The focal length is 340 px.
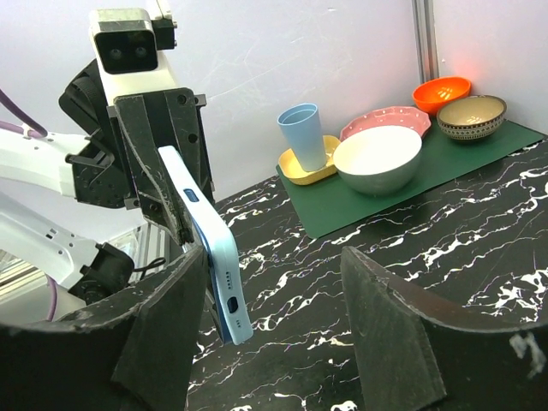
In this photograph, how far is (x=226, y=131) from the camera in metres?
0.77

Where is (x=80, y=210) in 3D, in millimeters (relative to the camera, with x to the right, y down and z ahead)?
(-465, 2, 785)

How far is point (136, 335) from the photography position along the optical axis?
7.5cm

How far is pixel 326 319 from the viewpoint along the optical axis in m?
0.46

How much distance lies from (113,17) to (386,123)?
0.66m

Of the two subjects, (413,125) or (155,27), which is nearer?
(155,27)

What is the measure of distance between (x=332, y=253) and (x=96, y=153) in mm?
367

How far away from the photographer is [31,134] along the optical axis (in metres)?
0.37

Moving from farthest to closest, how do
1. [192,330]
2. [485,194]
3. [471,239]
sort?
1. [485,194]
2. [471,239]
3. [192,330]

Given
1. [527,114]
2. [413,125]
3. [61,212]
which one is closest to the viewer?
[527,114]

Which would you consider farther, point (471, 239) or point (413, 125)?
point (413, 125)

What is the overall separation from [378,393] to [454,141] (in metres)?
0.67

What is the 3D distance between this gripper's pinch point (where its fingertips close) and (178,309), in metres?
0.06

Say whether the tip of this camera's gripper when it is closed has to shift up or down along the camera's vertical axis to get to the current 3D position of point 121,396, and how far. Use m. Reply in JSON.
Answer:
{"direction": "down", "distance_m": 0.020}

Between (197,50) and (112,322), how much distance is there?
69.7cm

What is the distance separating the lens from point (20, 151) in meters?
0.36

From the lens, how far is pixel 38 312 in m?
0.71

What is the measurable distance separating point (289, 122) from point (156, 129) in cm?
49.4

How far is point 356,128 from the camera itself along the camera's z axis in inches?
31.60

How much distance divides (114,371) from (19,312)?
2.892 ft

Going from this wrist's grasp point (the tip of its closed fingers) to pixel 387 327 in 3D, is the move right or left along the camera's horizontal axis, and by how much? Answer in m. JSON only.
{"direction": "right", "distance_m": 0.030}

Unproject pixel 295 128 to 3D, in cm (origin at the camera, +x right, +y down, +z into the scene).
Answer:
(3.7, -16.0, 66.8)

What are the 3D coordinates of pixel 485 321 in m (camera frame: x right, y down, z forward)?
(0.042, 0.023, 0.067)

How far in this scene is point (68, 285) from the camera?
471 mm

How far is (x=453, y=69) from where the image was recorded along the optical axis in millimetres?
735

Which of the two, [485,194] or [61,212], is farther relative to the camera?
[61,212]

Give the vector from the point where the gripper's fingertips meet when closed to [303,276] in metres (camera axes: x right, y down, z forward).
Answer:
(0.043, 0.087, 0.385)
